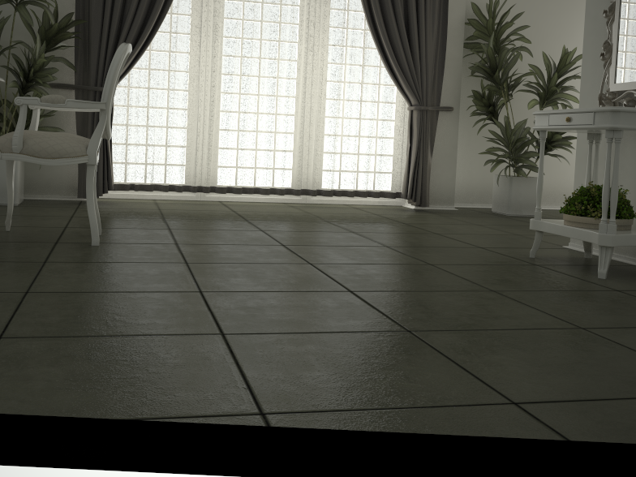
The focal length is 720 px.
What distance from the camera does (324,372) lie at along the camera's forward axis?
6.00ft

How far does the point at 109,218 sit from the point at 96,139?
132 centimetres

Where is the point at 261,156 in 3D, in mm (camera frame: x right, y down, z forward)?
(-501, -724, 6322)

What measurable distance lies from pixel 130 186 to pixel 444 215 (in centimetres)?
272

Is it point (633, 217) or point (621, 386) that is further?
point (633, 217)

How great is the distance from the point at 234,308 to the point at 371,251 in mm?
1582

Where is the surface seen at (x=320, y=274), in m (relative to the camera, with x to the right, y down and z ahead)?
(0.01, 0.16, 3.16)

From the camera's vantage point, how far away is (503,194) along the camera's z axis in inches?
261

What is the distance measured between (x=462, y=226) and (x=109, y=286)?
3.33 m

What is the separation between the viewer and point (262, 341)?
6.82 ft

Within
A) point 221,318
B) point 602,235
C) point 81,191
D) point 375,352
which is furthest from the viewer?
point 81,191

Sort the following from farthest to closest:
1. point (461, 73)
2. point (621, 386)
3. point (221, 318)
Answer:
point (461, 73), point (221, 318), point (621, 386)

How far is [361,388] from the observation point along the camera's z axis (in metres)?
1.73

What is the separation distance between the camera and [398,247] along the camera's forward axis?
4.12 meters

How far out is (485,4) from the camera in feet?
23.1

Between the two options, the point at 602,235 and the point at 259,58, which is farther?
the point at 259,58

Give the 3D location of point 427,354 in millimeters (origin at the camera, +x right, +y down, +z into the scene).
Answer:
(302, 321, 2037)

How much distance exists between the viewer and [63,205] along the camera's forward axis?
5.49m

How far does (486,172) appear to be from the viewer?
7.29 metres

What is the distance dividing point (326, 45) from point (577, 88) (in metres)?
2.83

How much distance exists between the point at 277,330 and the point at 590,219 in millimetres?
2076

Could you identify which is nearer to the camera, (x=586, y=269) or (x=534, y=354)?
(x=534, y=354)

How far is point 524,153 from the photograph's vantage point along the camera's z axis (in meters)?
6.40
